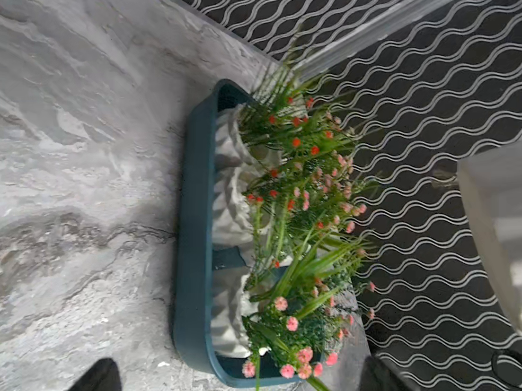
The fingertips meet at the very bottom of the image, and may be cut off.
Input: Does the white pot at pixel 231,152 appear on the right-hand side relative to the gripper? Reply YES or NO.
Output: NO
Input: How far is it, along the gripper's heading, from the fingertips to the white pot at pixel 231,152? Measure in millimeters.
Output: 327
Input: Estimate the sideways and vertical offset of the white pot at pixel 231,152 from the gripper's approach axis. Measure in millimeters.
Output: left by 13, down by 47
